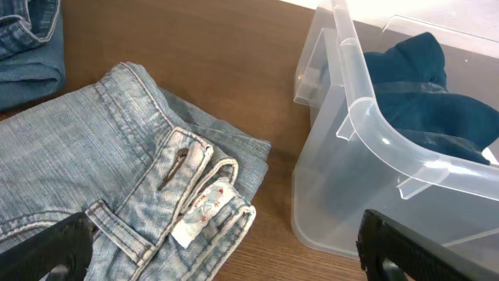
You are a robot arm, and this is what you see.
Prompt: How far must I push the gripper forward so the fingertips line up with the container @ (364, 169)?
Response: 5.2 cm

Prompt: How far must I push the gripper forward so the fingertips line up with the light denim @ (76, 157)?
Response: 9.2 cm

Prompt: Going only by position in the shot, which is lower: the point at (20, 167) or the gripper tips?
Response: the gripper tips

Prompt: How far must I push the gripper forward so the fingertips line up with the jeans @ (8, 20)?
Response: 17.7 cm

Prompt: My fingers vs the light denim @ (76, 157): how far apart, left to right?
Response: left 10.4 cm

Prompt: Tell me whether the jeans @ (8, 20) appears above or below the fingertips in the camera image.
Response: above

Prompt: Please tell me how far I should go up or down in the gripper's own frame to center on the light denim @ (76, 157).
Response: down 3.0 cm

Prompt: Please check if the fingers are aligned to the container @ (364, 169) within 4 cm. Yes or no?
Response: no

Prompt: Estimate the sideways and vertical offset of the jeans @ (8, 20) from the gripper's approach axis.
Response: left 18.5 cm, up 5.2 cm

